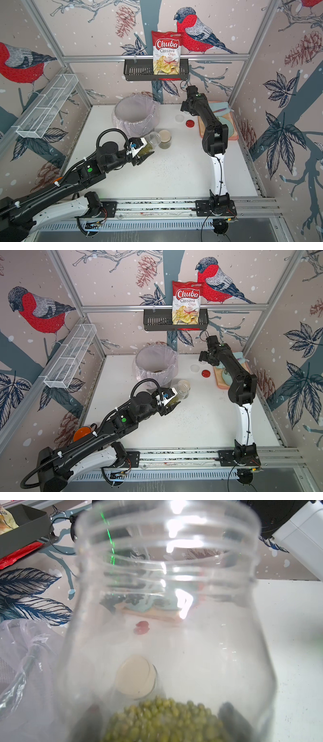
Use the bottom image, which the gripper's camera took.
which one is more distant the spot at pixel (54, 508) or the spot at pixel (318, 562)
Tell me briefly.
It would be the spot at pixel (54, 508).
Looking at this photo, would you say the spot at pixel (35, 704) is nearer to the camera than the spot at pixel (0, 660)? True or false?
true
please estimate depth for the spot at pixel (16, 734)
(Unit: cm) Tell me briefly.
Its depth is about 14.5 centimetres.
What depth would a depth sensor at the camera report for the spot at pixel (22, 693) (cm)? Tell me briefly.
Close to 15.4 centimetres.
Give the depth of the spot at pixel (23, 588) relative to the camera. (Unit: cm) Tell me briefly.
I'd estimate 49.1 centimetres.
